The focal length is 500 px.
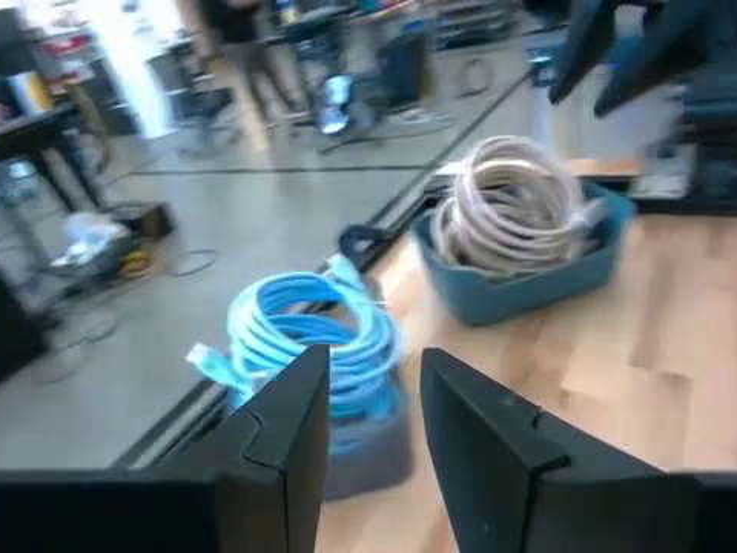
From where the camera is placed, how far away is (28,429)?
190.5cm

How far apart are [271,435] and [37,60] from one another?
321.7cm

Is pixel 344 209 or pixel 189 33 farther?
pixel 189 33

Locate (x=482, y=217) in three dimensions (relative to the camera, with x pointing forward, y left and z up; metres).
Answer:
(0.514, -0.114, 0.060)

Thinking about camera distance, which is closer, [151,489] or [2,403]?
[151,489]

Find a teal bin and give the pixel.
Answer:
(519,223)

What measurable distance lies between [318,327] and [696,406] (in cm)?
30.7

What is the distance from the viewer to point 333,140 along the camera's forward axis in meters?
4.300

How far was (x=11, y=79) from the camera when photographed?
241.0cm

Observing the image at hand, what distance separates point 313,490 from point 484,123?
401.3cm

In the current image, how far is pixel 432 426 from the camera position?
9.7cm

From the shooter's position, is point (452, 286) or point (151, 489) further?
point (452, 286)

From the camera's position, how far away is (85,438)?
1.800m

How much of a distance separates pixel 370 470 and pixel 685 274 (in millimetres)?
385

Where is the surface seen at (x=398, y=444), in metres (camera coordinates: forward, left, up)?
(0.368, -0.021, -0.124)

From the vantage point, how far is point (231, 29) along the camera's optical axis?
407.3 centimetres

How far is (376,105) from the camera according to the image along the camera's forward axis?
13.888 ft

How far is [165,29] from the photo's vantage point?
15.051 feet
